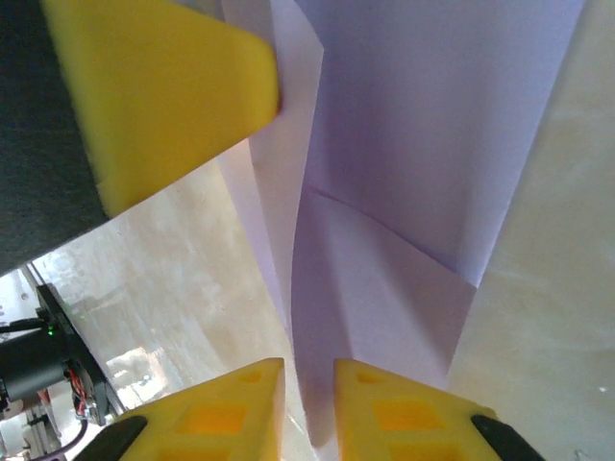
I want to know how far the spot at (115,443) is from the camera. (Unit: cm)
5.7 cm.

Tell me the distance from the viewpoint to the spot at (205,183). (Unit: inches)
5.6 in.

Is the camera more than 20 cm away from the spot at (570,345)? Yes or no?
No.

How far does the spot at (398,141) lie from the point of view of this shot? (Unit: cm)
8.1 cm.

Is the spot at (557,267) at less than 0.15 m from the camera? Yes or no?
Yes.

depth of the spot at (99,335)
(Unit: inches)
12.7 in.

